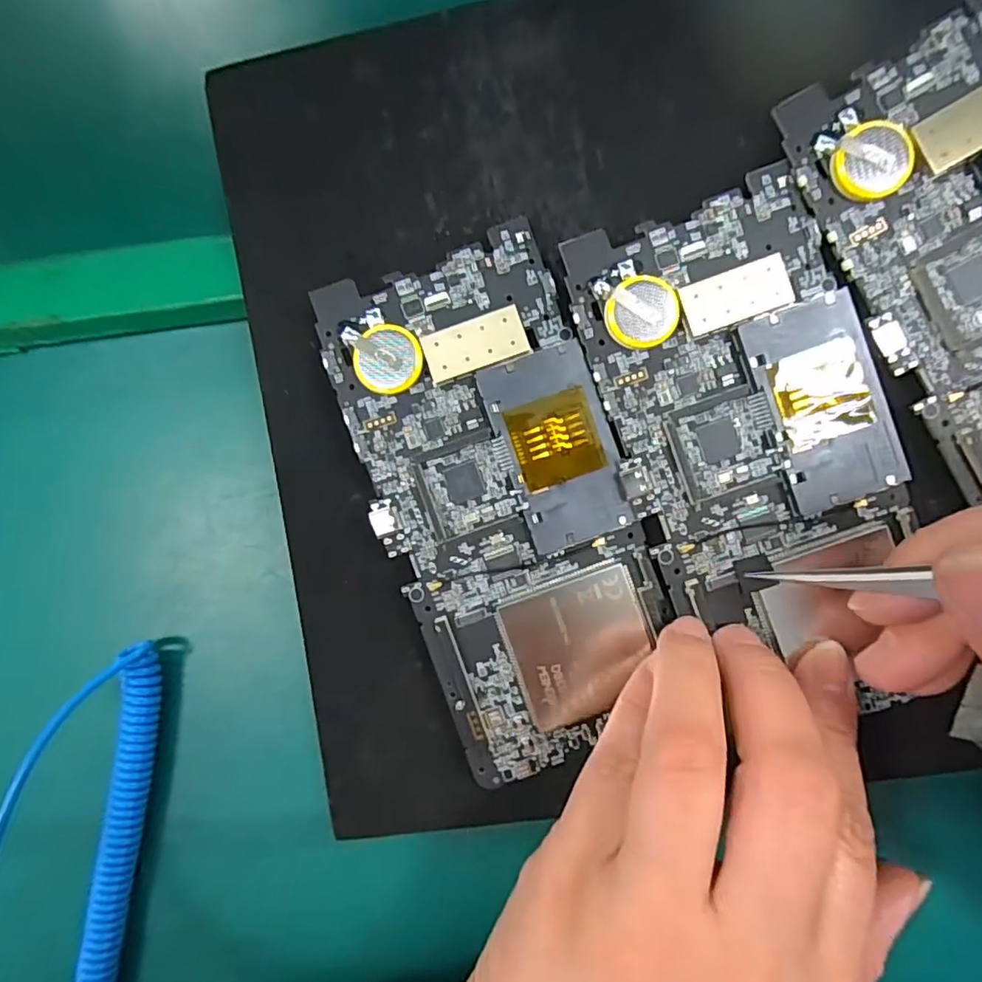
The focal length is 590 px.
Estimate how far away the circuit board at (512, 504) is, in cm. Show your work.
Edge pixels: (400, 273), (592, 743)
Actual size ~ 15.4 cm
Apparent size = sqrt((592 - 400)**2 + (743 - 273)**2) = 508 px
Depth = focal length * actual size / apparent size = 590 * 15.4 / 508 = 17.9 cm
